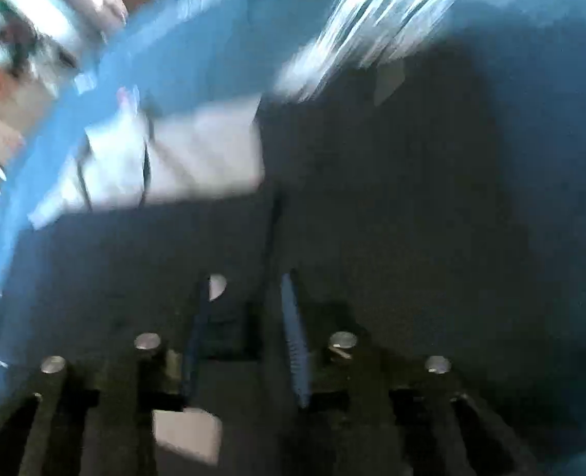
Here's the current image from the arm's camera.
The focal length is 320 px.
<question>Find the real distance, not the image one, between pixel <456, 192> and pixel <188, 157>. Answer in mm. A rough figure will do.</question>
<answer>193</answer>
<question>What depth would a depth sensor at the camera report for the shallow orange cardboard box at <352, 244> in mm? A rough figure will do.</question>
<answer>not in view</answer>
